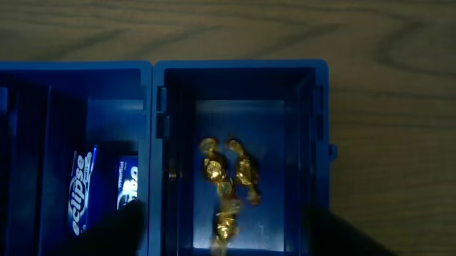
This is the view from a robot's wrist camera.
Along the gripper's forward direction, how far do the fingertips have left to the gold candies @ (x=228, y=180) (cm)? 8.0 centimeters
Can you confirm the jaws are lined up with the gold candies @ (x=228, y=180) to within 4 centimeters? No
